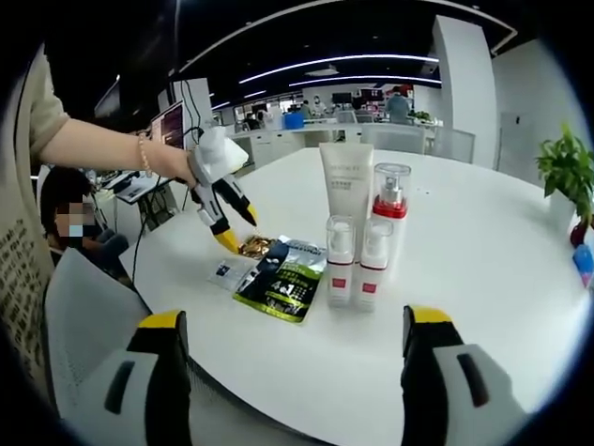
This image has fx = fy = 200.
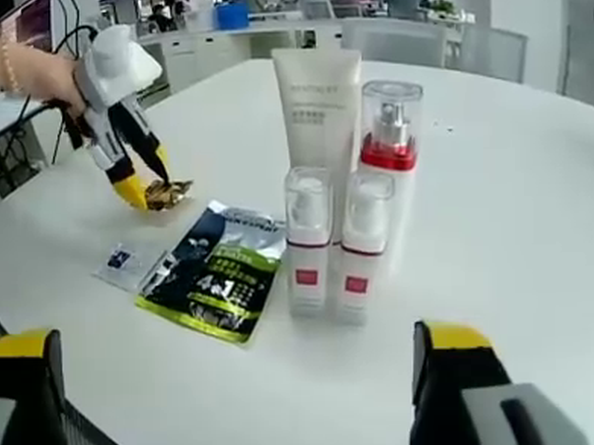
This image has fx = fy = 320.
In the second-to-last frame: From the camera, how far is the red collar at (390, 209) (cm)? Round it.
18 cm

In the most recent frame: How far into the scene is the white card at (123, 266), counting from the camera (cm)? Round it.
30 cm

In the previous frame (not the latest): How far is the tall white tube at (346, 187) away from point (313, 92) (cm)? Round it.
607 cm

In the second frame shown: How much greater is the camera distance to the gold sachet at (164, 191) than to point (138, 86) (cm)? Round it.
9 cm

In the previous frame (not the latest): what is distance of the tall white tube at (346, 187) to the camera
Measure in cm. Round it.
21 cm

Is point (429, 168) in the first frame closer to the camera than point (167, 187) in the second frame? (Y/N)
N

